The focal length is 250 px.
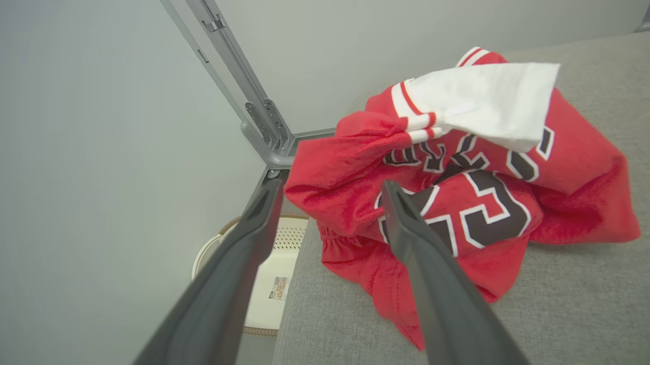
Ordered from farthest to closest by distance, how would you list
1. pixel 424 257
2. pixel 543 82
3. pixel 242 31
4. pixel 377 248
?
pixel 242 31 → pixel 377 248 → pixel 543 82 → pixel 424 257

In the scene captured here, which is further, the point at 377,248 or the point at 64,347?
the point at 64,347

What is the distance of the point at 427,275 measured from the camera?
0.068 meters

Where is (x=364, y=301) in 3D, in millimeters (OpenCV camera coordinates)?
(32, 102, 197)

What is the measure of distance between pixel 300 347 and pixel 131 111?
507 millimetres

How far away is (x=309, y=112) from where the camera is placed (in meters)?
0.852

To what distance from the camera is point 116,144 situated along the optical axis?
1.414ft

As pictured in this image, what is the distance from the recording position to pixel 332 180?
0.135 metres

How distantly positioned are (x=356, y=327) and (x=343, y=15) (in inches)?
25.75

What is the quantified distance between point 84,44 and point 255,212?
1.755 ft

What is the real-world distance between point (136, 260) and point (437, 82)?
1.843 feet

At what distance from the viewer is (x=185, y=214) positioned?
1.823 ft

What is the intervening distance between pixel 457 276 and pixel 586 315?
0.513 feet

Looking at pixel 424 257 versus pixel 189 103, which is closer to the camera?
pixel 424 257

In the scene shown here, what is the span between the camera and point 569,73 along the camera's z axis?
0.265 metres

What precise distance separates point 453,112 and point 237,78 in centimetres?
74.1

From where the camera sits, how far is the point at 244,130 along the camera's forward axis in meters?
0.742

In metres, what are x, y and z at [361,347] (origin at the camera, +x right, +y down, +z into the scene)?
(0.027, 0.127, 0.179)

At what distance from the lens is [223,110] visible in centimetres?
68.9

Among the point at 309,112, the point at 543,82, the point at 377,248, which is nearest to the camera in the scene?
the point at 543,82

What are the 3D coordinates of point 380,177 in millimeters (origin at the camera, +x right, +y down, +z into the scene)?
(34, 2, 151)

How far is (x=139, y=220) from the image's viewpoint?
0.461 meters

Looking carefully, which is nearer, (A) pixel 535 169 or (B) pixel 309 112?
(A) pixel 535 169
